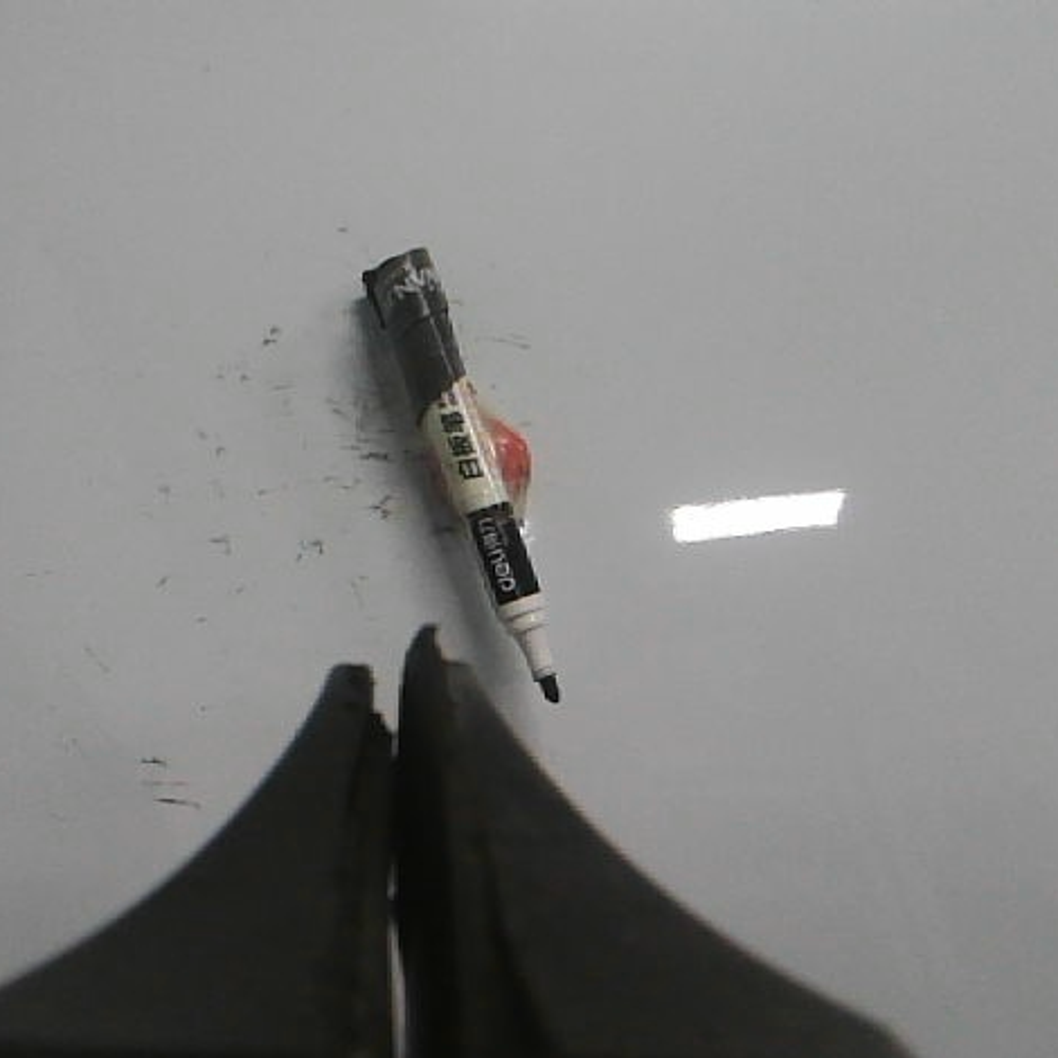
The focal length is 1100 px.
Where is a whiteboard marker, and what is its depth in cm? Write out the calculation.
Pixel: (401, 287)
Endpoints: (392, 257), (559, 697)
Size in the image = √((559 − 392)² + (697 − 257)²) = 471 px
Actual size ≈ 13.8 cm
Depth = focal length × actual size / size in the image = 1100 × 13.8 / 471 = 32.2 cm
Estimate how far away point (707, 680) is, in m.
0.34
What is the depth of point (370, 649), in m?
0.34
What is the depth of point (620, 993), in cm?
6.3
